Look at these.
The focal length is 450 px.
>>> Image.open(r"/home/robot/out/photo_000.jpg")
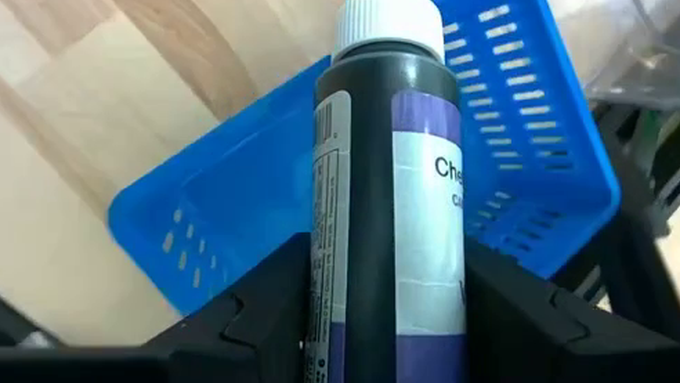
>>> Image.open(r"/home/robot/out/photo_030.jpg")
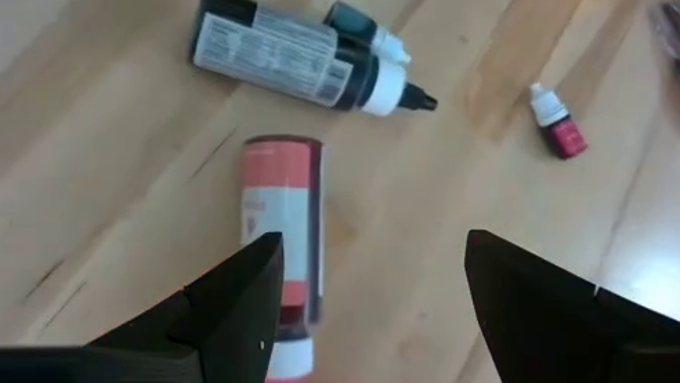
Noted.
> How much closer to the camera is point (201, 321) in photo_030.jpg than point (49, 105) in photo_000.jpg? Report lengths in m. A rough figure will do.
0.09
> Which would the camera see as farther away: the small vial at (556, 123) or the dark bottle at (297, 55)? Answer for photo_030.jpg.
small vial
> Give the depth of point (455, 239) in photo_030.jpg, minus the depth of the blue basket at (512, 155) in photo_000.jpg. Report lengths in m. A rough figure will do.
0.06
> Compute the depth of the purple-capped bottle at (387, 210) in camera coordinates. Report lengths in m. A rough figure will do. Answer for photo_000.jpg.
0.08
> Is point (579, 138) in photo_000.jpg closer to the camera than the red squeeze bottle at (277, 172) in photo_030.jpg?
yes
